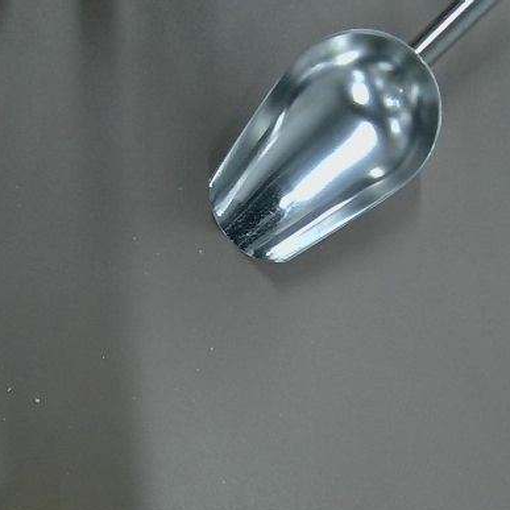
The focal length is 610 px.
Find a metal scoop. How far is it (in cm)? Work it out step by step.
Pixel: (341, 132)
Endpoints: (296, 62), (419, 168)
Size in the image = sqrt((419 - 296)**2 + (168 - 62)**2) = 162 px
Actual size ~ 9.4 cm
Depth = focal length * actual size / size in the image = 610 * 9.4 / 162 = 35.4 cm
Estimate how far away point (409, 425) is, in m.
0.389
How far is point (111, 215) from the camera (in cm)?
39.2
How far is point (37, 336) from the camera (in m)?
0.394
